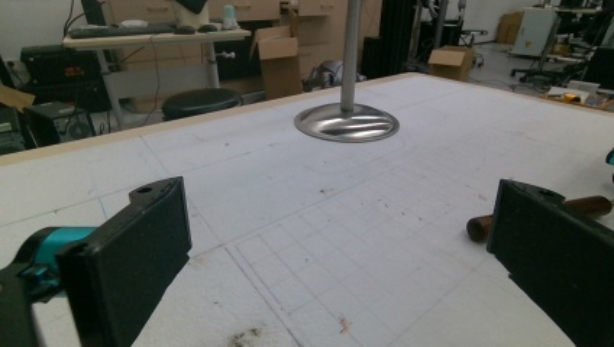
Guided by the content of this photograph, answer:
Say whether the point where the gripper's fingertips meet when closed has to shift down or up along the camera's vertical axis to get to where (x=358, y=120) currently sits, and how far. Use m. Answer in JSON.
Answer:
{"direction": "up", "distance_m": 0.078}

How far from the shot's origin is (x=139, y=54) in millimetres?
1903

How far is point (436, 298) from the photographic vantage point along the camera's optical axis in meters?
0.189

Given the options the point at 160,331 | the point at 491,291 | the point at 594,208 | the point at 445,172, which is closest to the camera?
the point at 160,331

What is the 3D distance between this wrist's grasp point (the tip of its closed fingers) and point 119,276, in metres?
0.071

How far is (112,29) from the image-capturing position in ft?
4.476

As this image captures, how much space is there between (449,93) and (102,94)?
237.4 cm

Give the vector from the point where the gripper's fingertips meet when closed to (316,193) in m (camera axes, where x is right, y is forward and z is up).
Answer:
(-0.001, 0.180, -0.013)

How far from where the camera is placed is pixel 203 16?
153.9cm

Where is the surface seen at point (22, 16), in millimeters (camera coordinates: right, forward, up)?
(-1905, 2102, 1049)

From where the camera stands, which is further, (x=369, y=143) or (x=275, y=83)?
(x=275, y=83)

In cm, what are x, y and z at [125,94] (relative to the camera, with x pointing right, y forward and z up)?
(-98.8, 170.8, 42.6)

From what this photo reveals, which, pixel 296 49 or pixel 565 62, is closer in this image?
pixel 296 49

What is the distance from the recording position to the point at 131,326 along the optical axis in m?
0.065

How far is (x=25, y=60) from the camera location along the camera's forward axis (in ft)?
6.769

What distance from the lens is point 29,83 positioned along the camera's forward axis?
2.122m

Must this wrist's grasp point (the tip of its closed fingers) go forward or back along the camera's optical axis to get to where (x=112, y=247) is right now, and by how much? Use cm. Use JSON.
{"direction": "back", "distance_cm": 5.2}

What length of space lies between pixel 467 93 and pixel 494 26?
4151mm

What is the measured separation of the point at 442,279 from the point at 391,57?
2.424m

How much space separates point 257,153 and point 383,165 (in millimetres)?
143

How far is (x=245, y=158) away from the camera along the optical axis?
0.353 meters

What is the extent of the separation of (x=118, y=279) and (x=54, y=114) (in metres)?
1.675

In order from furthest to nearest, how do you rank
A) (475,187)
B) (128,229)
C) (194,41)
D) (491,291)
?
(194,41), (475,187), (491,291), (128,229)

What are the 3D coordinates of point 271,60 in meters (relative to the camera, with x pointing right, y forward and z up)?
(-0.230, 2.113, 0.759)

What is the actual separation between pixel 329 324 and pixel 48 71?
273.9 cm

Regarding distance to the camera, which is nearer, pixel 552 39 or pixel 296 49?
pixel 296 49

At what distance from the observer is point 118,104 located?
170.3cm
